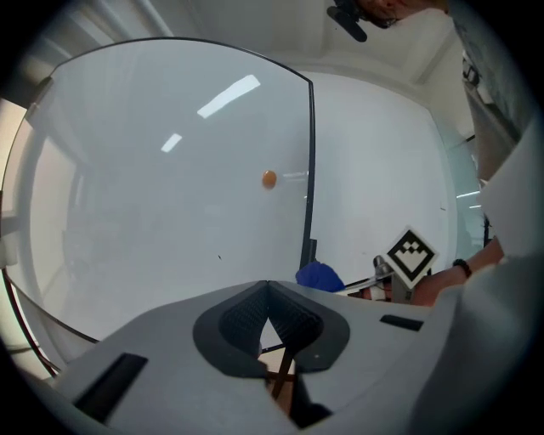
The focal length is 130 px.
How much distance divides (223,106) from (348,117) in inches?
35.76

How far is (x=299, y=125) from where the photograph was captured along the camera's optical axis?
0.324 metres

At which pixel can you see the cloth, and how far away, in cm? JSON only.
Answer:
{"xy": [320, 276], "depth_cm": 20.4}

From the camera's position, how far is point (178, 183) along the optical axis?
0.644 ft

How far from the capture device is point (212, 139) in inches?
8.67

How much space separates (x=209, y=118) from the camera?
0.704 ft

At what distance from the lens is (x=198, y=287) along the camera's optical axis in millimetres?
209

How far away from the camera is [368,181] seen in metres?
0.626

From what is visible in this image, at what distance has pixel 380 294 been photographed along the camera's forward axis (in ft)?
0.467

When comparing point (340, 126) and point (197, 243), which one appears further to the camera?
point (340, 126)

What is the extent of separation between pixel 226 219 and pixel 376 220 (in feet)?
2.561

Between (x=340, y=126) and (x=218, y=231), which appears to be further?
(x=340, y=126)

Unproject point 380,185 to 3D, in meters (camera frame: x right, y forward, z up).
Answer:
(0.646, 0.615, 0.193)

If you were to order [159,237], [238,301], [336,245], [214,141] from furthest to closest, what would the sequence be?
[336,245] > [214,141] > [159,237] > [238,301]

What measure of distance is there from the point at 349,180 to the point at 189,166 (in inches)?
29.29

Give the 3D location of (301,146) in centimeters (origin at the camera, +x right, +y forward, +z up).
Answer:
(8.2, 32.2, 19.8)

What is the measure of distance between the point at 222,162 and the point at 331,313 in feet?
0.888

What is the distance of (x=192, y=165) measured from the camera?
0.206 meters
